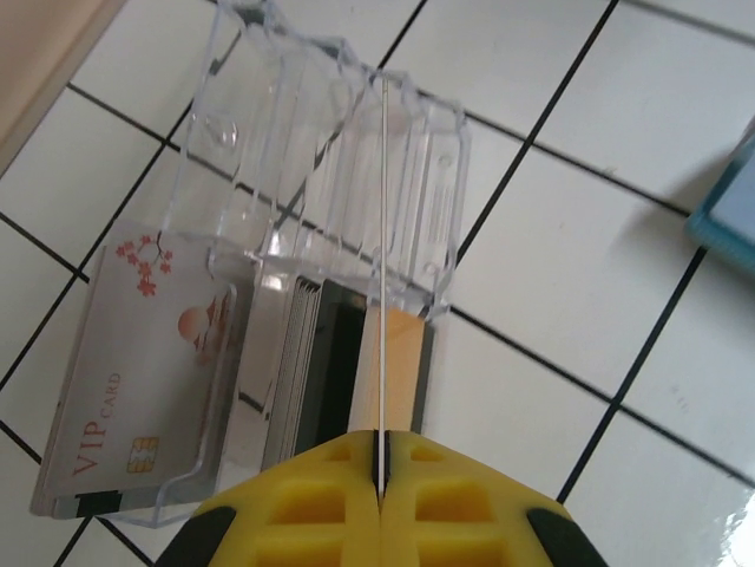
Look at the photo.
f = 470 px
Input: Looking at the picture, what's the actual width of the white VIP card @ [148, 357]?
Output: I'd estimate 4.8 centimeters.
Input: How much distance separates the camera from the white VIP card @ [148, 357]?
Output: Roughly 16.3 centimeters.
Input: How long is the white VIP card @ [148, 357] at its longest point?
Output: close to 8.9 centimeters
